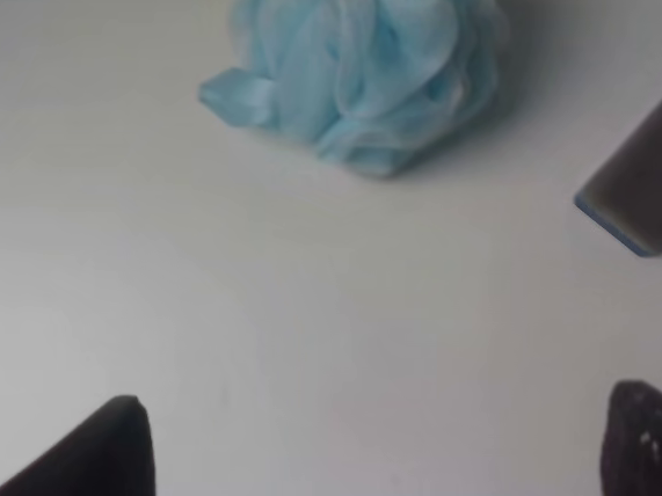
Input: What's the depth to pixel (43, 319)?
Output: Around 39.2cm.
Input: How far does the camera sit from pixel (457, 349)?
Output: Around 38.5cm.
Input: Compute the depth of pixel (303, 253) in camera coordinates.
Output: Around 39.6cm.
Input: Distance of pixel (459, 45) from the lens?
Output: Around 32.5cm.
